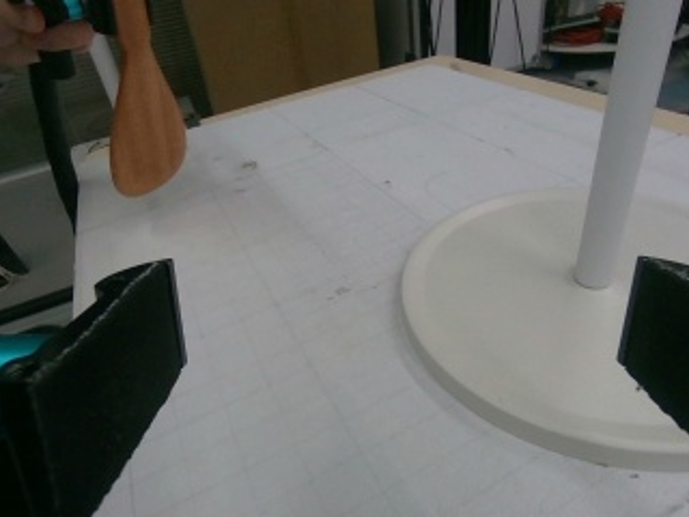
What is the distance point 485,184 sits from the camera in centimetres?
37.9

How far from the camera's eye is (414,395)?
223mm

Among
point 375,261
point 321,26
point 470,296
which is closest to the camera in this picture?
point 470,296

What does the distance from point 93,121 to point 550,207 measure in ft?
9.591

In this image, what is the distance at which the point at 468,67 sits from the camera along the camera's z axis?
695mm

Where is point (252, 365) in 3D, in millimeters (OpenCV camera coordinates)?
(-50, 58, 255)

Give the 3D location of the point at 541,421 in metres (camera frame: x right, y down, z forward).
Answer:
(0.081, 0.067, 0.189)

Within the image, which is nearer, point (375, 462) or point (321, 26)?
point (375, 462)

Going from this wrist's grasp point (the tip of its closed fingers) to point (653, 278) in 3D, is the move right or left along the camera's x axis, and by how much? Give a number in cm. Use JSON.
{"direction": "right", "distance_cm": 4.4}

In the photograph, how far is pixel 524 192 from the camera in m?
0.338

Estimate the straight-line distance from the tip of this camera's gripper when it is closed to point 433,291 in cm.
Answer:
15.8

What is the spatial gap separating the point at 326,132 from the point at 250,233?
212 mm

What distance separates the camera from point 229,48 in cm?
202.0

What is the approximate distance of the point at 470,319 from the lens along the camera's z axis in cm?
24.3

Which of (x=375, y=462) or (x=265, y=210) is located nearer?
(x=375, y=462)

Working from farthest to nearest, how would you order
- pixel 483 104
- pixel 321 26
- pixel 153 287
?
pixel 321 26
pixel 483 104
pixel 153 287

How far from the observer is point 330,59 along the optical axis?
2158mm

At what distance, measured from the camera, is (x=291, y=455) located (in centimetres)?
20.7

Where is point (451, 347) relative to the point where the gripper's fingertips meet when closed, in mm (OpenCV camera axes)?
(42, 35, 117)

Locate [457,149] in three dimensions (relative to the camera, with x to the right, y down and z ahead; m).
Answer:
(0.108, -0.103, 0.443)

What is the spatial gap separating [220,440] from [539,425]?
141 millimetres

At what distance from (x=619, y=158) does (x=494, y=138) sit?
258 mm

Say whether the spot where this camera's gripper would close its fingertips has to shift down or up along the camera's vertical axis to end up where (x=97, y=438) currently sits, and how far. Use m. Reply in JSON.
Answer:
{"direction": "down", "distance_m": 0.017}

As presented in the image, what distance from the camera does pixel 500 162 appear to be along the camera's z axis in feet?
1.343

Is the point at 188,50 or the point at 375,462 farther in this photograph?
the point at 188,50

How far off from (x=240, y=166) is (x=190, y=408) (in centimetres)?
30.6

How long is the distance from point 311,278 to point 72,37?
0.259m
